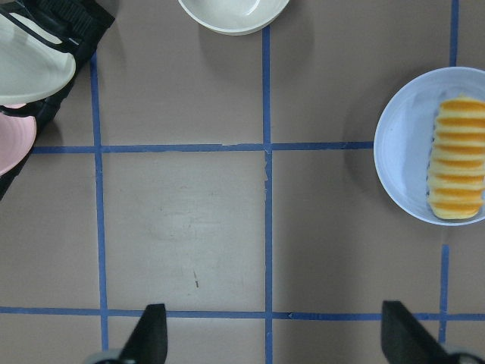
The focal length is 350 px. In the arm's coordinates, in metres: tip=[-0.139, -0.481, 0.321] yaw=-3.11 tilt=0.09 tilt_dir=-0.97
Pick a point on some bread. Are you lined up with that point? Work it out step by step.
Bread: at (455, 159)
Spot straight below the gripper: (267, 215)
Gap right in the picture ≈ 0.233 m
Gap up in the picture ≈ 0.071 m
Picture right, in the arm's axes = (cos(yaw), sin(yaw)) = (cos(-3.11), sin(-3.11)) = (-1.000, -0.032)
Picture up, in the arm's axes = (-sin(yaw), cos(yaw)) = (0.032, -1.000)
Move = gap right × picture right + gap up × picture up = 0.233 × (-1.000, -0.032) + 0.071 × (0.032, -1.000) = (-0.231, -0.078) m
Goal = tip + move = (-0.139, -0.481) + (-0.231, -0.078) = (-0.370, -0.559) m
Length of the move = √((-0.231)² + (-0.078)²) = 0.244 m
Lined up (within 0.02 m)? 0.244 ≥ 0.02, so no
